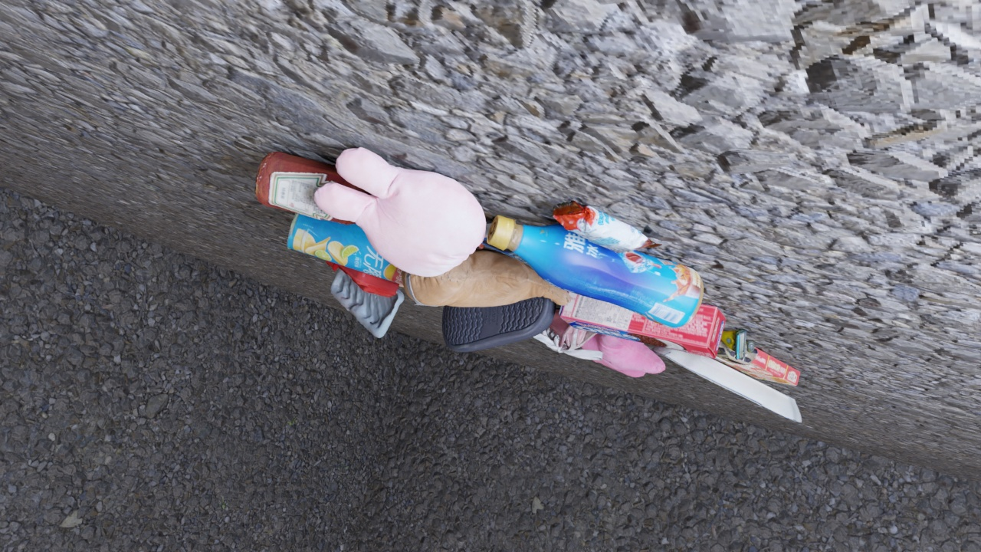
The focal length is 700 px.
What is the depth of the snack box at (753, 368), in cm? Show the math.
Edge pixels: (718, 353), (787, 385)
True span across the line of sight ≈ 12.1 cm
Apparent span = √((787 - 718)² + (385 - 353)²) = 76 px
Distance from the camera = focal length × true span / apparent span = 700 × 12.1 / 76 = 111.4 cm
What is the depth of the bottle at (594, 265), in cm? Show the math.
Edge pixels: (486, 233), (700, 304)
True span across the line of sight ≈ 22.3 cm
Apparent span = √((700 - 486)² + (304 - 233)²) = 225 px
Distance from the camera = focal length × true span / apparent span = 700 × 22.3 / 225 = 69.4 cm
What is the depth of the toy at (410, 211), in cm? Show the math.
Edge pixels: (335, 161), (475, 250)
True span across the line of sight ≈ 15.9 cm
Apparent span = √((475 - 335)² + (250 - 161)²) = 166 px
Distance from the camera = focal length × true span / apparent span = 700 × 15.9 / 166 = 67.0 cm
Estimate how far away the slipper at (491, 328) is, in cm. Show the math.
Edge pixels: (441, 329), (554, 318)
True span across the line of sight ≈ 17.6 cm
Apparent span = √((554 - 441)² + (329 - 318)²) = 114 px
Distance from the camera = focal length × true span / apparent span = 700 × 17.6 / 114 = 108.1 cm
